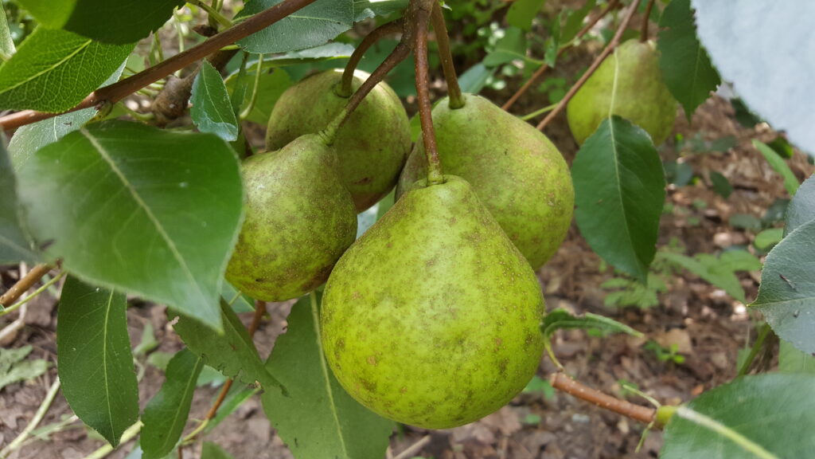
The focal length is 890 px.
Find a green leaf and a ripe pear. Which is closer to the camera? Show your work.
Green leaf: pixel (139, 210), depth: about 22.4 cm
Ripe pear: pixel (433, 310), depth: about 27.2 cm
Comparison: 22.4 < 27.2
Answer: green leaf
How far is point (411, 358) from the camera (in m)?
0.271
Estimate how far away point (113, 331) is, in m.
0.345
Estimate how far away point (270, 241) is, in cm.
30.1
